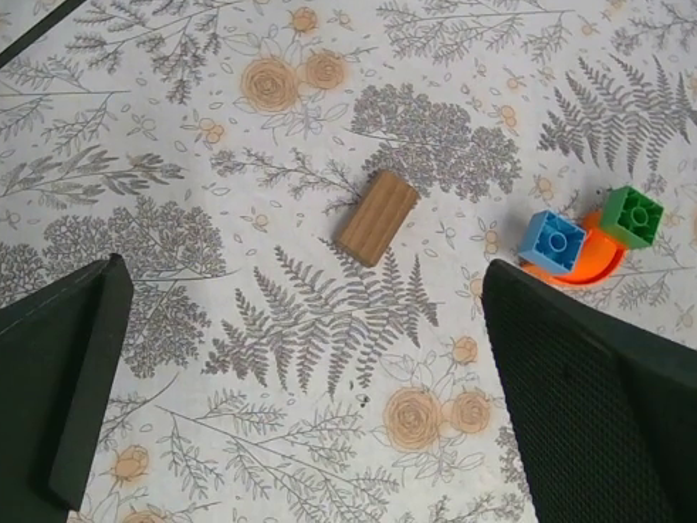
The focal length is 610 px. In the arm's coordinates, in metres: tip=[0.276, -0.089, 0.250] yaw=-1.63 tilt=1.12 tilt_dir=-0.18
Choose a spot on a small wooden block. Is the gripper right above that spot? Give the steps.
Small wooden block: at (364, 239)
Going straight down, the gripper lands at: (212, 307)
Offset right in the picture ≈ 0.094 m
Offset up in the picture ≈ 0.044 m
Picture right, in the arm's axes = (cos(yaw), sin(yaw)) = (cos(-1.63), sin(-1.63)) = (-0.059, -0.998)
Picture up, in the arm's axes = (-sin(yaw), cos(yaw)) = (0.998, -0.059)
Move = offset right * picture right + offset up * picture up = 0.094 * (-0.059, -0.998) + 0.044 * (0.998, -0.059) = (0.038, -0.096) m
Target = tip + move = (0.276, -0.089) + (0.038, -0.096) = (0.314, -0.185) m
Distance to move = sqrt(0.038^2 + (-0.096)^2) = 0.103 m
Lined up (within 0.02 m)? 0.103 >= 0.02, so no
